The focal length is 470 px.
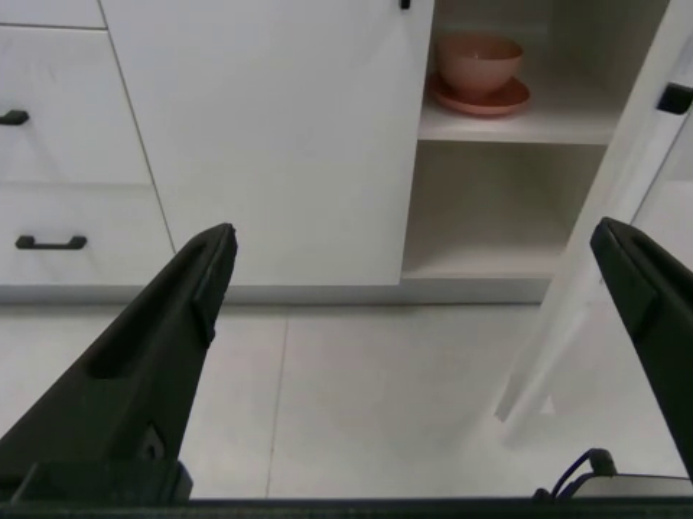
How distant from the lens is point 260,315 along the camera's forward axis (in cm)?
93.5

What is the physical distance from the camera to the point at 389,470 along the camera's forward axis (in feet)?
2.364

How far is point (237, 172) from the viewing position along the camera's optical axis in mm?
709

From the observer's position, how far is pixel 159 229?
0.776 m

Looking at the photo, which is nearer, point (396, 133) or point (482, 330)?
point (396, 133)

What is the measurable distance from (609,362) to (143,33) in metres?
0.921

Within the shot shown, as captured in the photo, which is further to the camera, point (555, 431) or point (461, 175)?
point (461, 175)

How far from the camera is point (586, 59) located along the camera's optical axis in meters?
0.883

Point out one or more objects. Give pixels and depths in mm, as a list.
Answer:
- plate (480,104): 725 mm
- shelf (559,127): 707 mm
- bowl (480,61): 701 mm

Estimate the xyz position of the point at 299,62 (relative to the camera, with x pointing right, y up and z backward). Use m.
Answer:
(-0.058, 0.250, -0.610)

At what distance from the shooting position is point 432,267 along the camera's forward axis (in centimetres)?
88.7

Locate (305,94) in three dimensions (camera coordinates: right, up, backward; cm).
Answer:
(-5.3, 21.8, -63.6)

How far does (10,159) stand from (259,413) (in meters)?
0.521

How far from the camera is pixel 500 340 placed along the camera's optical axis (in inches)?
35.24

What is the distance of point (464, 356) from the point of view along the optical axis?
0.871m

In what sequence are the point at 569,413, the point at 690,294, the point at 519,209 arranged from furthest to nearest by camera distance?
the point at 519,209
the point at 569,413
the point at 690,294

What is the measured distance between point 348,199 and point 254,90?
8.20 inches

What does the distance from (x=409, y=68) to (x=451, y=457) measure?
584 millimetres
